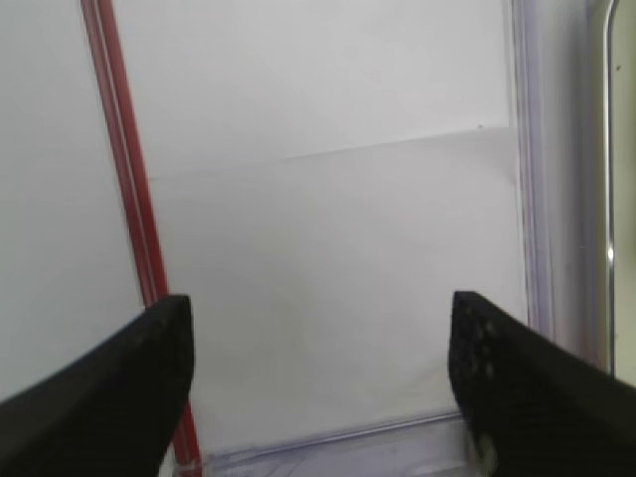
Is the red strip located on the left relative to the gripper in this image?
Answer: Yes
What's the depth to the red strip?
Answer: 20 cm
